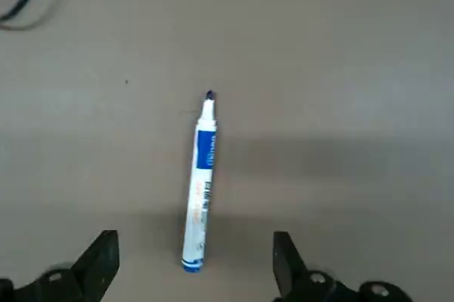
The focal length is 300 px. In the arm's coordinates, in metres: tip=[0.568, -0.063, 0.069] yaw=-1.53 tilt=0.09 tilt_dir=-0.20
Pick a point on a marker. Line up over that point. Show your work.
Marker: at (200, 185)
Going straight down, the gripper lands at: (201, 208)
Offset right in the picture ≈ 0.000 m
Offset up in the picture ≈ 0.017 m
Picture right, in the arm's axes = (cos(yaw), sin(yaw)) = (cos(-1.53), sin(-1.53)) = (0.041, -0.999)
Picture up, in the arm's axes = (-sin(yaw), cos(yaw)) = (0.999, 0.041)
Move = offset right × picture right + offset up × picture up = 0.000 × (0.041, -0.999) + 0.017 × (0.999, 0.041) = (0.017, 0.001) m
Goal = tip + move = (0.568, -0.063) + (0.017, 0.001) = (0.585, -0.062) m
Length of the move = √(0.017² + 0.001²) = 0.017 m
Already lined up (within 0.02 m)? 0.017 < 0.02, so yes
